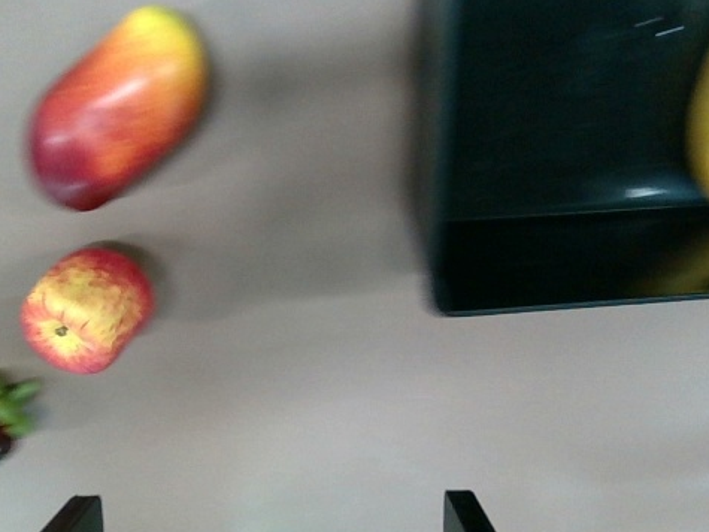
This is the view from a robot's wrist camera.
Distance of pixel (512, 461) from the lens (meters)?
Pixel (512, 461) sits about 0.521 meters away.

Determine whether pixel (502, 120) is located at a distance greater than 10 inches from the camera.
Yes

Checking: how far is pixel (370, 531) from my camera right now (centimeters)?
54.5 centimeters, roughly.

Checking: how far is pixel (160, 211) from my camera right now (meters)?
Its depth is about 0.367 meters.

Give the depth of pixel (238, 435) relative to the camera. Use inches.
That's 18.4 inches.

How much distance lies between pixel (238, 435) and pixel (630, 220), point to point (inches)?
Approximately 13.2 inches.

